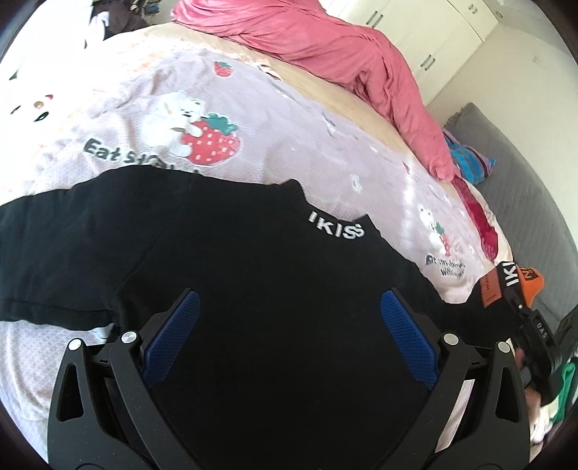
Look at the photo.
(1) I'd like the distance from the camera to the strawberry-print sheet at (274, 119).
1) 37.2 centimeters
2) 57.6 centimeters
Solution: 1)
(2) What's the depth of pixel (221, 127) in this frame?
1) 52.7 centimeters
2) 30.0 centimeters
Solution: 2)
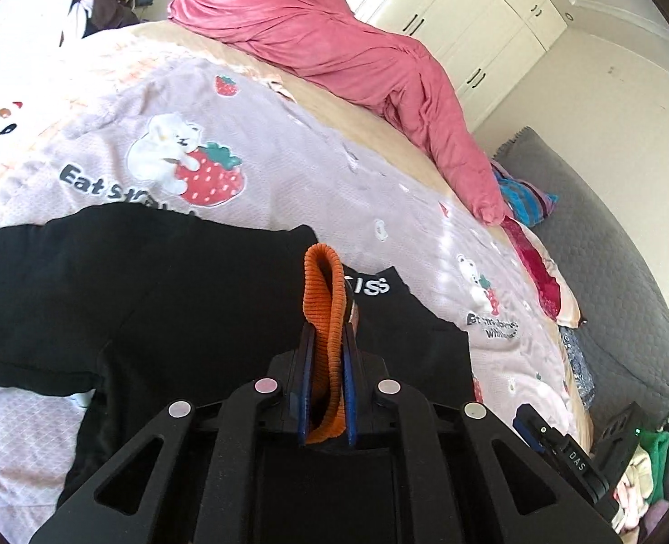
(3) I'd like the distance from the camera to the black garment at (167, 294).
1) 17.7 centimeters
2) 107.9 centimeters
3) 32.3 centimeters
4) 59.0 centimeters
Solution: 1)
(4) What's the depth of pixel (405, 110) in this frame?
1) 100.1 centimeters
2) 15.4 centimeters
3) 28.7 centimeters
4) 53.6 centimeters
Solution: 1)
